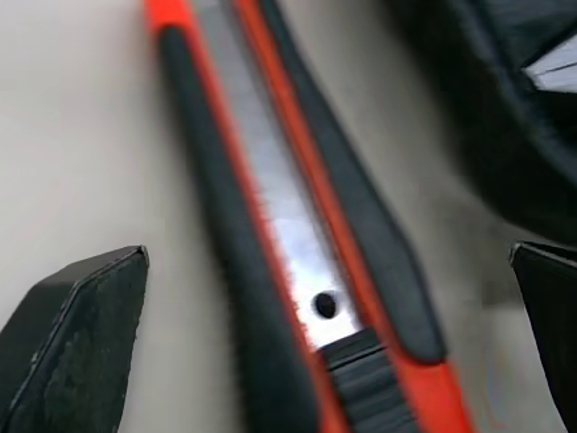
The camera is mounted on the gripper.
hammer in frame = False.
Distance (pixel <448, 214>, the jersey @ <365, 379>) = Jersey not visible.
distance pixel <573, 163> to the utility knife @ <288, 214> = 0.055 m.
